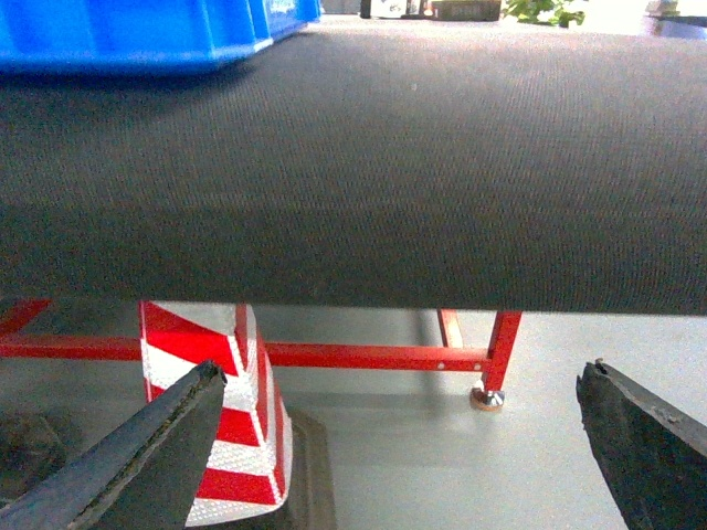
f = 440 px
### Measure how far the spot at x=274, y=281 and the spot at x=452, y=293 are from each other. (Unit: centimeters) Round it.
7 cm

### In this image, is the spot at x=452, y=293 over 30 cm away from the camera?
No

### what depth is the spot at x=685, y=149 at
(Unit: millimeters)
164 mm

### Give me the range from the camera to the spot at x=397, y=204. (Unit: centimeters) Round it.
15 cm

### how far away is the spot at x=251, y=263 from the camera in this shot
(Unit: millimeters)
158 mm

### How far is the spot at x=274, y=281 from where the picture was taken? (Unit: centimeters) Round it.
16 cm

